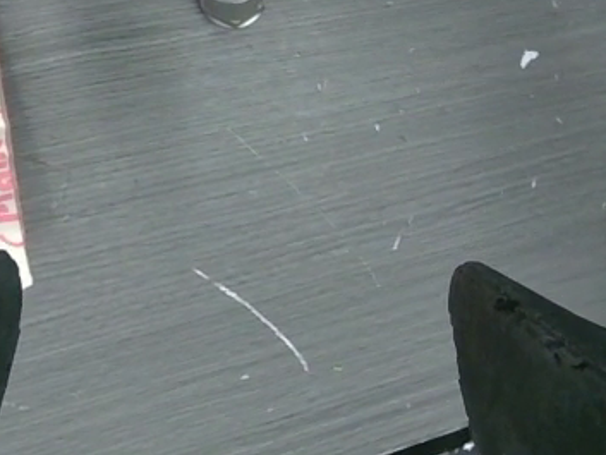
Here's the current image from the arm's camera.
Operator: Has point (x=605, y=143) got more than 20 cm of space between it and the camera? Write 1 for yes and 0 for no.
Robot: 1
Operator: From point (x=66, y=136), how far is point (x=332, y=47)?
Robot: 11.6 cm
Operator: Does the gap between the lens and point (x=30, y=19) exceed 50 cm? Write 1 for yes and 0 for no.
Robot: 0
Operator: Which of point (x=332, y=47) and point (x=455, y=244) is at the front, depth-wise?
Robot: point (x=332, y=47)
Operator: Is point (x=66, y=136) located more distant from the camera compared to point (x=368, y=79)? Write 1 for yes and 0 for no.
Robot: 0
